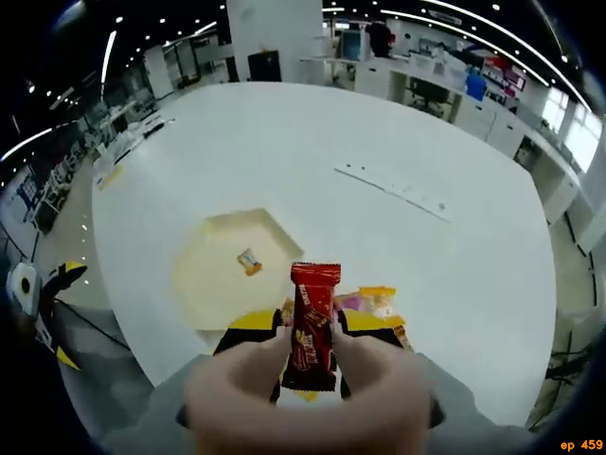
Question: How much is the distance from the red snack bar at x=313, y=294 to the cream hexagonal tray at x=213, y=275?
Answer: 22.4 cm.

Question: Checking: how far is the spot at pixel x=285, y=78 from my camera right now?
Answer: 221.9 cm.

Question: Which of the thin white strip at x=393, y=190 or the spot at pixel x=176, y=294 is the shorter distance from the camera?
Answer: The spot at pixel x=176, y=294.

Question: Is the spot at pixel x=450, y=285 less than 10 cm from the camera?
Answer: Nope.

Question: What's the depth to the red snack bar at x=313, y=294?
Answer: 13.2 cm.

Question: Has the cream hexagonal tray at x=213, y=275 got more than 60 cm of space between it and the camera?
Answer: Nope.

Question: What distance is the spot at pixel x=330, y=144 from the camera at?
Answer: 49.7 cm.

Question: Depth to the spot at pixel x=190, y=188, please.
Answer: 42.8 cm.

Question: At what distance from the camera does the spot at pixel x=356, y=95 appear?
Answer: 76.8 cm.

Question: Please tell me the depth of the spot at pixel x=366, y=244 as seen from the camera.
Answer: 31.9 cm.

